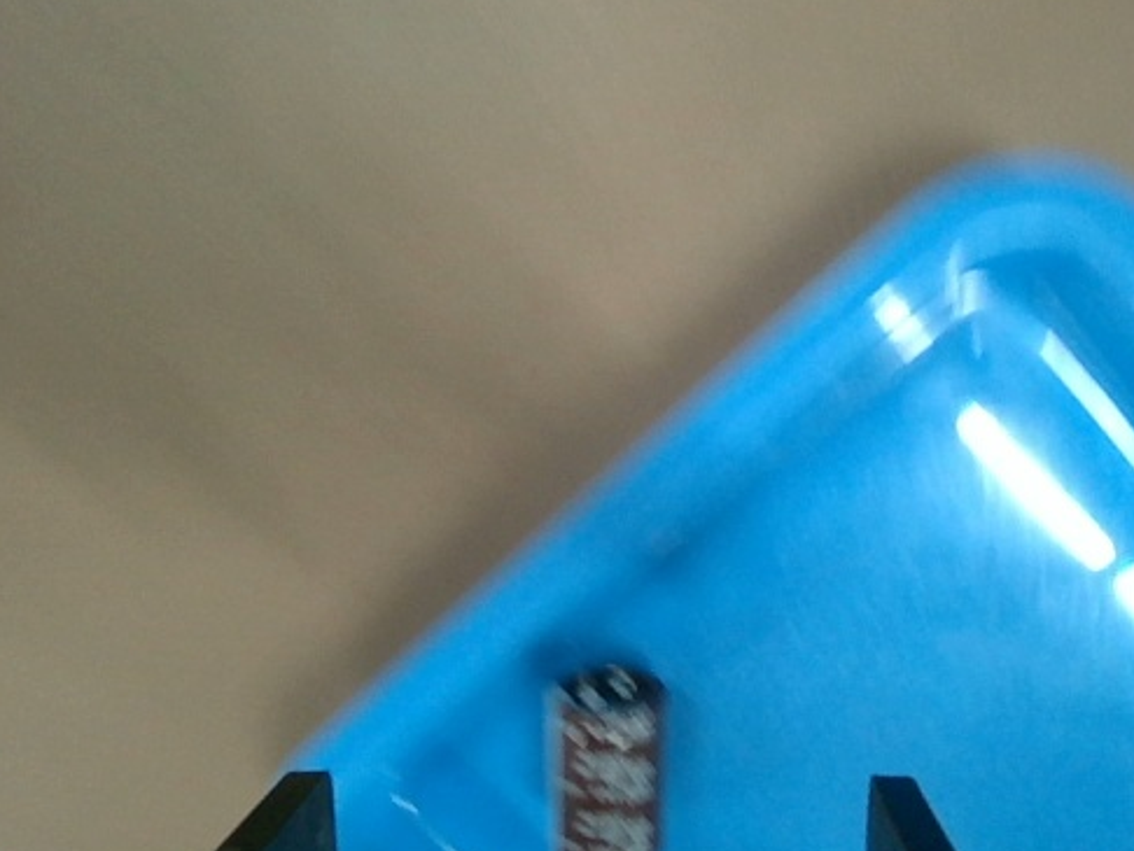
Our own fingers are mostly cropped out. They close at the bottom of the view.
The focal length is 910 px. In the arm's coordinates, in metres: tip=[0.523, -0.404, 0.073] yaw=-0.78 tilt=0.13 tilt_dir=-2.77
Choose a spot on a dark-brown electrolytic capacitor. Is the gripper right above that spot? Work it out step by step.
Dark-brown electrolytic capacitor: pixel (612, 770)
Spot straight below the gripper: (625, 705)
Error right in the image ≈ -0.002 m
Error up in the image ≈ -0.013 m
Image right, in the arm's axes = (cos(yaw), sin(yaw)) = (cos(-0.78), sin(-0.78)) = (0.711, -0.703)
Image up, in the arm's axes = (-sin(yaw), cos(yaw)) = (0.703, 0.711)
Move = error right × image right + error up × image up = -0.002 × (0.711, -0.703) + (-0.013) × (0.703, 0.711) = (-0.011, -0.008) m
Goal = tip + move = (0.523, -0.404) + (-0.011, -0.008) = (0.512, -0.412) m
Length of the move = √((-0.011)² + (-0.008)²) = 0.014 m
Lined up (within 0.02 m)? 0.014 < 0.02, so yes
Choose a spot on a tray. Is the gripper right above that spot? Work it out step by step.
Tray: pixel (1023, 684)
Spot straight below the gripper: (625, 705)
Error right in the image ≈ 0.102 m
Error up in the image ≈ -0.006 m (measured in the arm's xy plane; from this camera angle, the point appears above the landing spot)
Image right, in the arm's axes = (cos(yaw), sin(yaw)) = (cos(-0.78), sin(-0.78)) = (0.711, -0.703)
Image up, in the arm's axes = (-sin(yaw), cos(yaw)) = (0.703, 0.711)
Move = error right × image right + error up × image up = 0.102 × (0.711, -0.703) + (-0.006) × (0.703, 0.711) = (0.068, -0.076) m
Goal = tip + move = (0.523, -0.404) + (0.068, -0.076) = (0.591, -0.480) m
Length of the move = √(0.068² + (-0.076)²) = 0.102 m
Lined up (within 0.02 m)? 0.102 ≥ 0.02, so no
